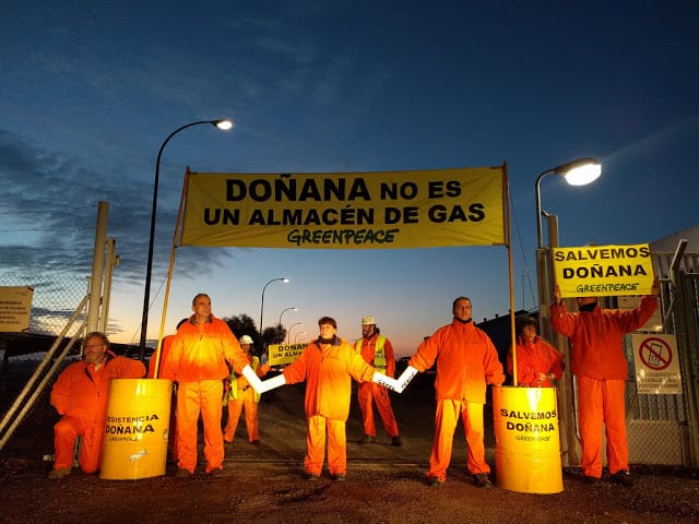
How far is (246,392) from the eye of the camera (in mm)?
8656

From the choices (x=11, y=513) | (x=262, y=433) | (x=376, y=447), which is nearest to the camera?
(x=11, y=513)

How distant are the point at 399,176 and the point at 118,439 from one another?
4592mm

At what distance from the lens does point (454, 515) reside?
4473mm

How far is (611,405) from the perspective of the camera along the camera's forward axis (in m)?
5.75

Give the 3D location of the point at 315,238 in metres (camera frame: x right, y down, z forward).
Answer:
(-0.45, -0.31, 6.61)

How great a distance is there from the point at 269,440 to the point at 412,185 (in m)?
5.26

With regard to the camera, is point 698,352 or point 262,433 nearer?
point 698,352

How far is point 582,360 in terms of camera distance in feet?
19.5

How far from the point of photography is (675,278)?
6820 millimetres

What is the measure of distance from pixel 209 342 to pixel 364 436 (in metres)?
4.13

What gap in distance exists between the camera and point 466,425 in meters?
5.53

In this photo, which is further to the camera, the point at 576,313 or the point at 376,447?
the point at 376,447

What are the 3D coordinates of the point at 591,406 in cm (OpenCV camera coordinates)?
(276, 165, 577)

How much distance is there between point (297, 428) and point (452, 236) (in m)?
6.19

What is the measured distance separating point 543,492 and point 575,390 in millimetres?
1921

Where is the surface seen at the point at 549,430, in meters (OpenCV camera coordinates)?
(2.08, 1.75, 5.27)

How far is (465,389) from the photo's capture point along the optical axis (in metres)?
5.50

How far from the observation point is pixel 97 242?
6.93m

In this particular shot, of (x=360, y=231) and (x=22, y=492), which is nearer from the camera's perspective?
(x=22, y=492)

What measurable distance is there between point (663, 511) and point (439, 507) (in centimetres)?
205

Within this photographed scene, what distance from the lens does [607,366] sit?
229 inches

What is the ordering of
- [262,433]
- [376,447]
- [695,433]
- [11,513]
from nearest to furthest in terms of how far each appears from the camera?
[11,513]
[695,433]
[376,447]
[262,433]
